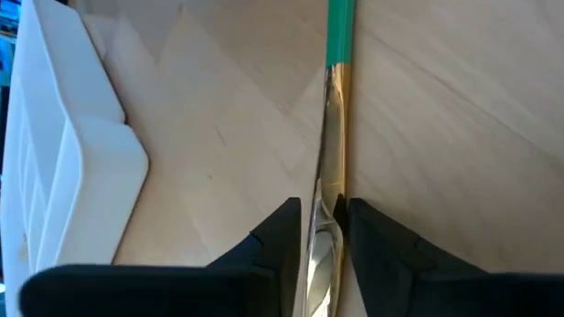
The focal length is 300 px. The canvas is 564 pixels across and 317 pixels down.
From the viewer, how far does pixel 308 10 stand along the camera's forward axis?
0.12 metres

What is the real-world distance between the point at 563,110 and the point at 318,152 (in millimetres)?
74

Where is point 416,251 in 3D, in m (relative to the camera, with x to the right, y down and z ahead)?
(0.030, 0.021, 0.065)

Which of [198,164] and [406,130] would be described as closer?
[406,130]

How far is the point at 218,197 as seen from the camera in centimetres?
16.6

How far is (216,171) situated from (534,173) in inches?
5.44

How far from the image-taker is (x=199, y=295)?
35mm

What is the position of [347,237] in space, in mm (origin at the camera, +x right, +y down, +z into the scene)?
(24, 28, 106)

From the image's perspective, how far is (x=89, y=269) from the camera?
37 mm

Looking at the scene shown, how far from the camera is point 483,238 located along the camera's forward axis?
0.269ft

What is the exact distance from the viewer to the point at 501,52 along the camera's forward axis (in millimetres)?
80

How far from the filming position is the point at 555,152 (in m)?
0.07

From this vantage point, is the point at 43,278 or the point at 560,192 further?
the point at 560,192

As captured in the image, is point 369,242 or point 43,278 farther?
point 369,242

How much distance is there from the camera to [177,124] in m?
0.20

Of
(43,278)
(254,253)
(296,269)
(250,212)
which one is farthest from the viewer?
(250,212)

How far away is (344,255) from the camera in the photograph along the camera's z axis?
11.0 cm

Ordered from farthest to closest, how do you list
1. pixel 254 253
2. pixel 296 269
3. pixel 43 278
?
pixel 296 269 > pixel 254 253 > pixel 43 278

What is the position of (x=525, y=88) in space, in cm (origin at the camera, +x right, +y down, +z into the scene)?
(6.4, -1.9, 7.6)

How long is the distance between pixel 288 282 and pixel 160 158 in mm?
165

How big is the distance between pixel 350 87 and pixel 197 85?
10.4 cm

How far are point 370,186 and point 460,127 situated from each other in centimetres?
3.4

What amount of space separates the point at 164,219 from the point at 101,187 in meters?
0.04
